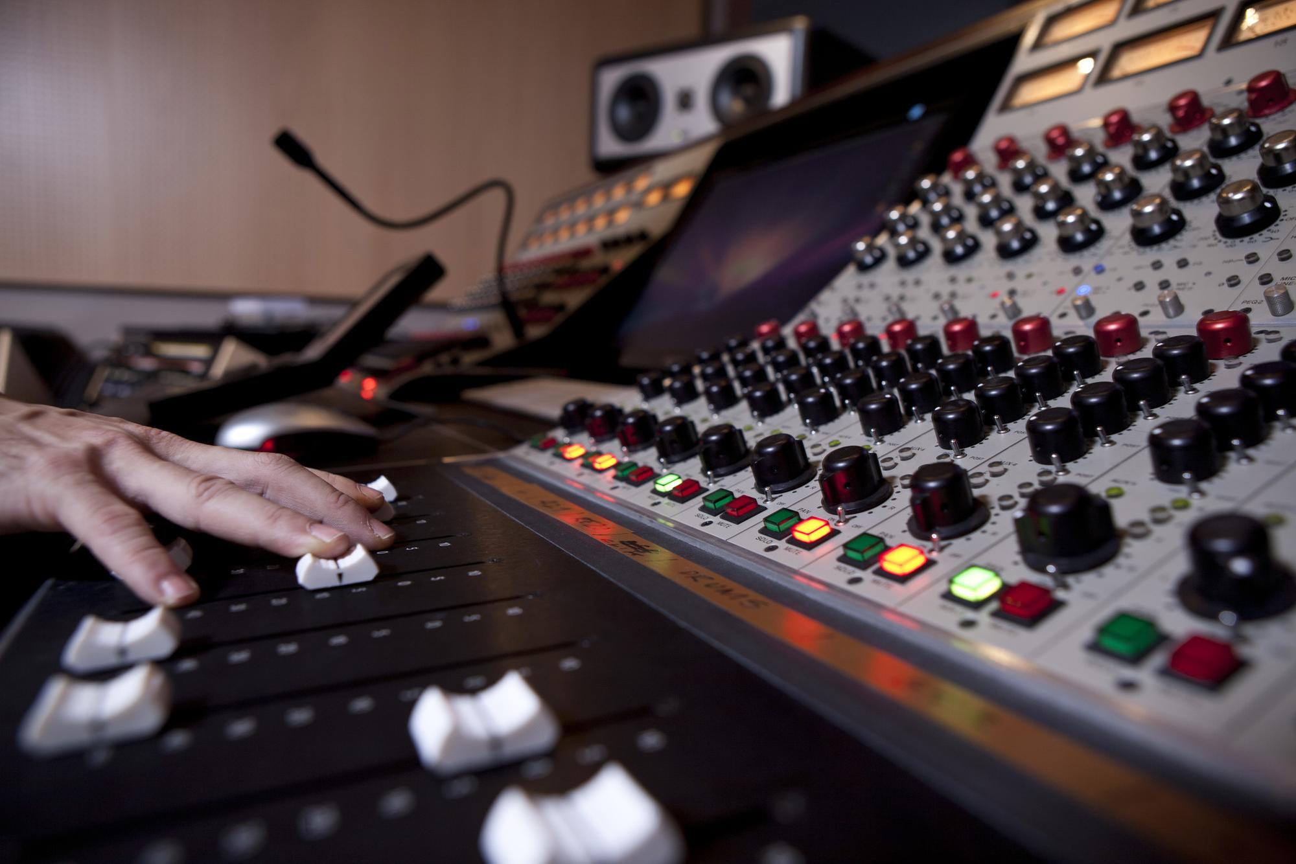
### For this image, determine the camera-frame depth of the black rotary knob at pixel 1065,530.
That's 176 mm.

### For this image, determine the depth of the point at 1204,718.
That's 144 mm.

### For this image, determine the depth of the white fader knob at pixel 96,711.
That's 163 mm.

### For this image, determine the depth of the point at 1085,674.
That's 158 mm.

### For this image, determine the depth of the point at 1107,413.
That's 208 mm.

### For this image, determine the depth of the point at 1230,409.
That's 185 mm.

